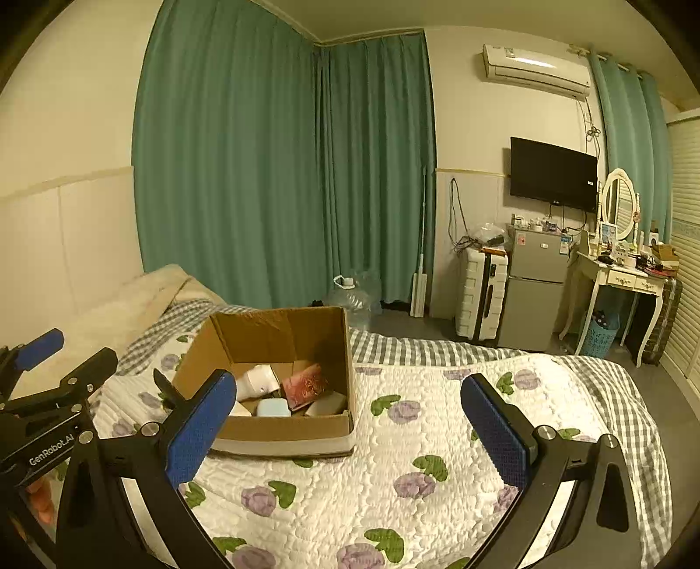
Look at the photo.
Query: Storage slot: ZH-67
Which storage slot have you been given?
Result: The storage slot is ZH-67.
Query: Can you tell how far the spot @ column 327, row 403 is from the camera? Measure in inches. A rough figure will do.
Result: ~14 in.
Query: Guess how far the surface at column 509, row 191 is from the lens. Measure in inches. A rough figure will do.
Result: ~63 in.
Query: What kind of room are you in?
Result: I am in a bedroom.
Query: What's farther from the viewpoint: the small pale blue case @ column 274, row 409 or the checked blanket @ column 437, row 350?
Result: The checked blanket.
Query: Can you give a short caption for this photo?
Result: Two blue-padded grippers reach over a bed where an open box holds a few small items.
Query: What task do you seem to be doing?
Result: Packing or unpacking small items
